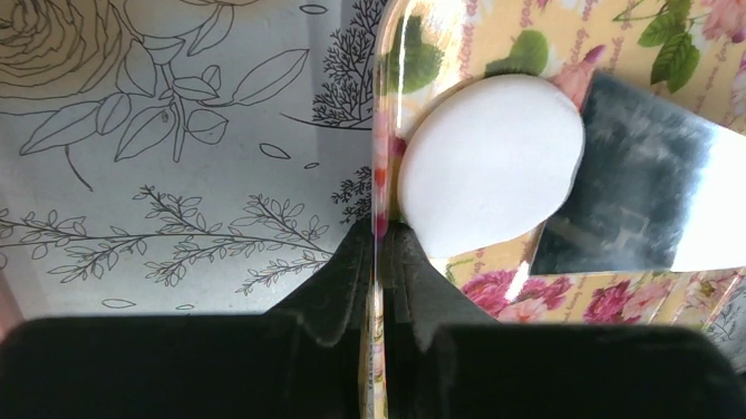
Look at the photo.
<question>Is the right half of the image free of the white round dumpling wrapper at (491, 159)?
Options: no | yes</question>
<answer>no</answer>
<question>With x increasing to the right across the image, is the x-coordinate of the metal spatula blade at (691, 201) less than that of the white round dumpling wrapper at (491, 159)?
Options: no | yes</question>
<answer>no</answer>
<question>Suppose a camera move to centre the metal spatula blade at (691, 201) is too small. Which side of centre will the metal spatula blade at (691, 201) still be on, left or right?
Options: left | right</question>
<answer>right</answer>
